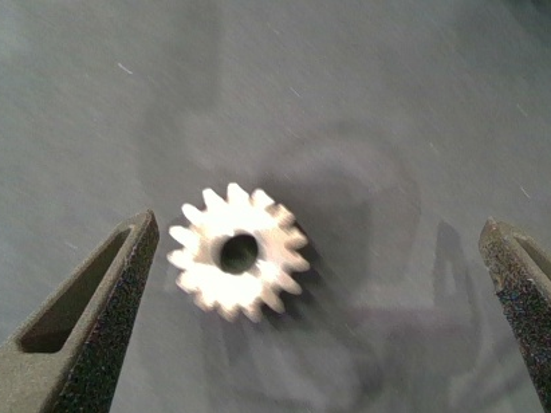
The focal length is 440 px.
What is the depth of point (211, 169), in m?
0.16
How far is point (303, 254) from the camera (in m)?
0.17
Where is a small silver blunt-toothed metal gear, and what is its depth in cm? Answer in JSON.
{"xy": [243, 240], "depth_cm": 15.0}
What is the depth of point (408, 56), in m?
0.16
